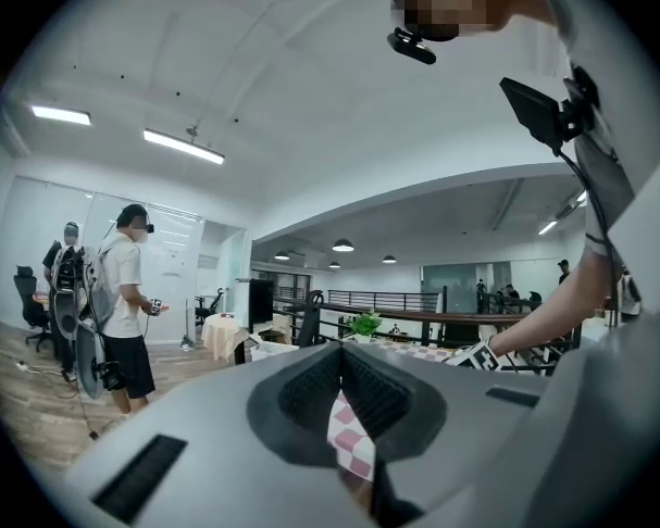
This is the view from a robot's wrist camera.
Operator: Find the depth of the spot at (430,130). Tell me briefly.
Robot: 1.19 m or so.
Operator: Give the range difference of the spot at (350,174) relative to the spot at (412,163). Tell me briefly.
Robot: It's 0.51 m deeper.
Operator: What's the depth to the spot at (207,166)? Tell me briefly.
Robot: I'd say 2.52 m.
